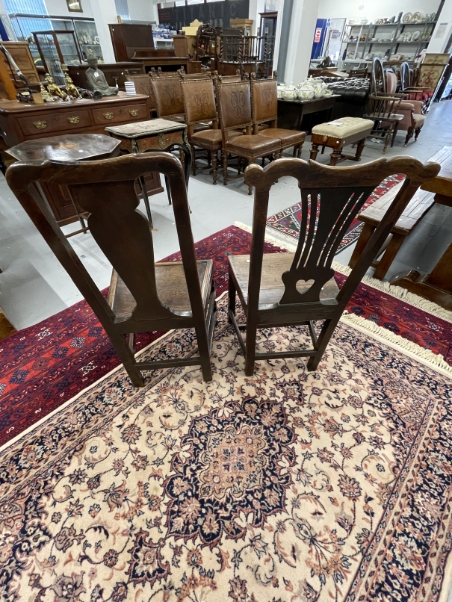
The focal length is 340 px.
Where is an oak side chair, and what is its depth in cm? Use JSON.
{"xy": [127, 253], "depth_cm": 114.0}
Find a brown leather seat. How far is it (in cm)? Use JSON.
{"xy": [237, 122], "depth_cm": 315.0}
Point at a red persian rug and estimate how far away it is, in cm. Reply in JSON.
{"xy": [355, 228], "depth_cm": 271.6}
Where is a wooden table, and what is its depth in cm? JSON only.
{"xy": [67, 153], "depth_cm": 186.8}
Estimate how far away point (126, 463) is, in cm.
140.2
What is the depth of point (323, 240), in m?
1.186
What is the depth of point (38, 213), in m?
1.025
